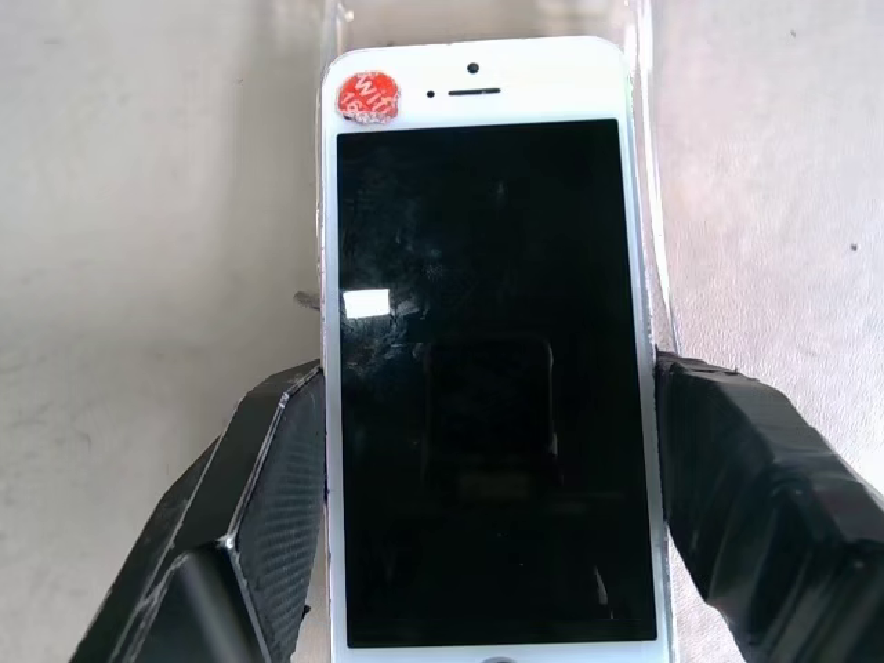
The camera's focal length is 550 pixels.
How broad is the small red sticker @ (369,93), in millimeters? roughly 11 mm
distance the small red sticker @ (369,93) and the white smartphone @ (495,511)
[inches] roughly 3.1 in
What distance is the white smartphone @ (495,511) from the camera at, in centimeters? roughly 8.9 cm
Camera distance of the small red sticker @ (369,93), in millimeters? roughly 101 mm
